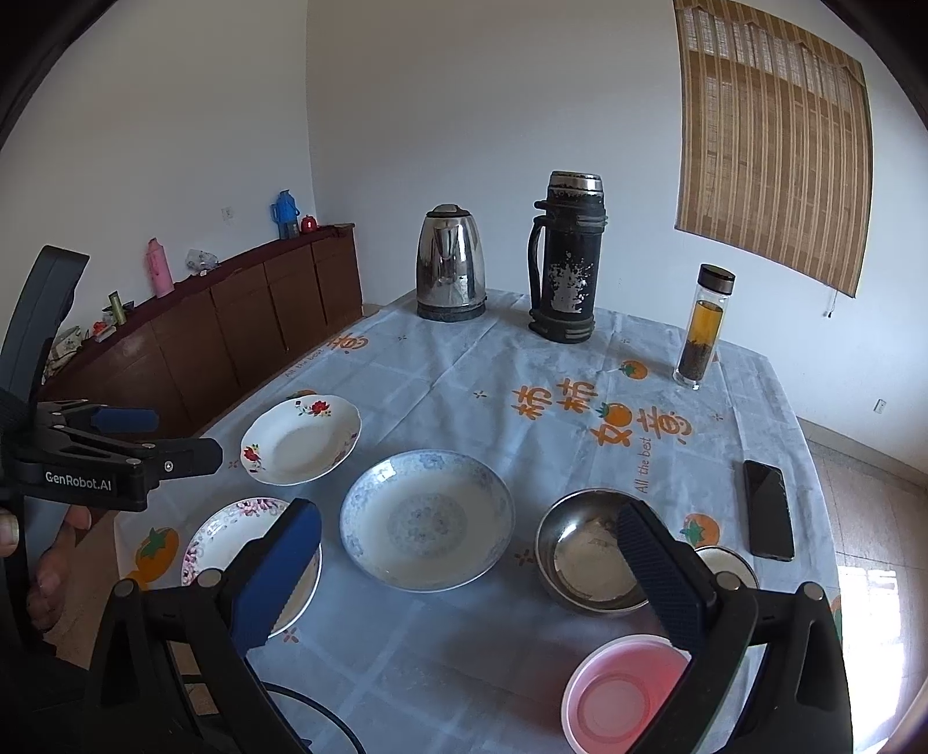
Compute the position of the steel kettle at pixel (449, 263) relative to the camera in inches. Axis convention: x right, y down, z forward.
-1.5, -11.3, 28.0
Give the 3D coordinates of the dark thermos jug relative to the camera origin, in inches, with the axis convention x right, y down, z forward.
7.1, -12.1, 21.4
